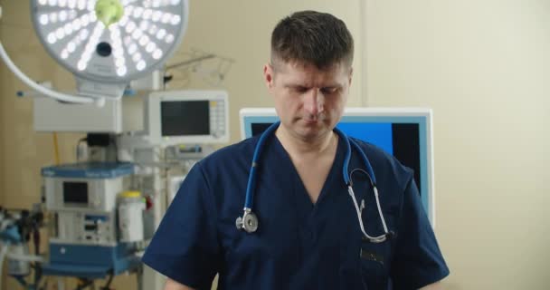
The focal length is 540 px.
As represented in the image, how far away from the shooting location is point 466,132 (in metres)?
2.91

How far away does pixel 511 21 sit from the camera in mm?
2848

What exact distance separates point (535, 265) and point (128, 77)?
263 centimetres

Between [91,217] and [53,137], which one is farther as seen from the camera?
[53,137]

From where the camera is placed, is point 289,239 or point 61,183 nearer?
point 289,239

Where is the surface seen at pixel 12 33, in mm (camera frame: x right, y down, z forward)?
(-1645, -699, 3387)

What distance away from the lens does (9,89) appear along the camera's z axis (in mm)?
3410

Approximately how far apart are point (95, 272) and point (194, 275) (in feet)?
4.69

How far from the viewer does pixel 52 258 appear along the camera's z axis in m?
2.44

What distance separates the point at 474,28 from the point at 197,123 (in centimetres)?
156

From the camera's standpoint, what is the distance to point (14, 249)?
8.20 ft

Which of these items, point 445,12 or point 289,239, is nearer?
point 289,239

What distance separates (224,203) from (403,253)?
392mm

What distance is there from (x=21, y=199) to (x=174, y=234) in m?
2.71

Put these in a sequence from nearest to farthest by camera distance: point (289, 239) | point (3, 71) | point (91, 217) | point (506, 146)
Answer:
point (289, 239), point (91, 217), point (506, 146), point (3, 71)

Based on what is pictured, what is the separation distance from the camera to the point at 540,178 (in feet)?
9.37

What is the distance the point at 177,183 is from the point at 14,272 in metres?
0.91

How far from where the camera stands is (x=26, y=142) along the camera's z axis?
3414 mm

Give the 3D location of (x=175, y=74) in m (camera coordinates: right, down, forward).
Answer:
(-0.59, -0.42, 3.24)

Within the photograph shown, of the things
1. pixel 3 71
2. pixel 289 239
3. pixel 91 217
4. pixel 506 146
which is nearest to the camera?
pixel 289 239

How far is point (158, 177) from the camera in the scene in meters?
2.60

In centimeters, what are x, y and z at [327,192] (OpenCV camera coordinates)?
(11, 10, 113)

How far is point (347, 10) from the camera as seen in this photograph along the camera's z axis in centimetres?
304
